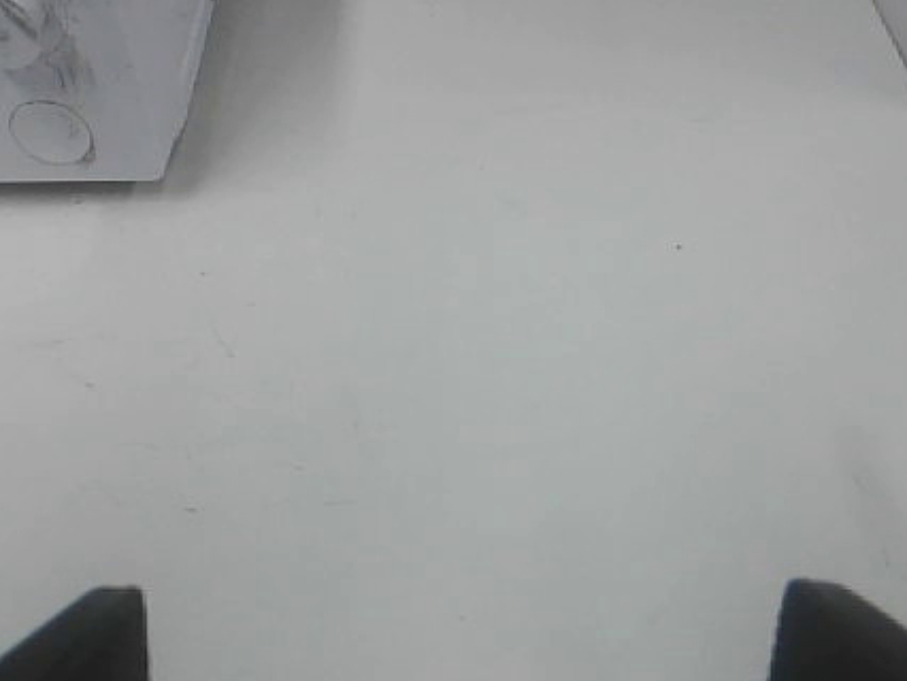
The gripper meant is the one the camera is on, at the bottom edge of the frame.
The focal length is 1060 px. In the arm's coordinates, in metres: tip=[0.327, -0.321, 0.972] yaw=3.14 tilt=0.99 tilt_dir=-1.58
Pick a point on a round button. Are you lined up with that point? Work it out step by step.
Round button: pixel (50, 128)
Spot straight below the gripper: below the image
Error right in the image ≈ -0.177 m
Error up in the image ≈ 0.337 m
Image right, in the arm's axes = (cos(yaw), sin(yaw)) = (cos(3.14), sin(3.14)) = (-1.000, 0.002)
Image up, in the arm's axes = (-sin(yaw), cos(yaw)) = (-0.002, -1.000)
Move = error right × image right + error up × image up = -0.177 × (-1.000, 0.002) + 0.337 × (-0.002, -1.000) = (0.176, -0.337) m
New position = tip + move = (0.327, -0.321) + (0.176, -0.337) = (0.503, -0.658) m
Length of the move = √(0.176² + (-0.337)²) = 0.380 m
Lined up (within 0.02 m)? 0.380 ≥ 0.02, so no
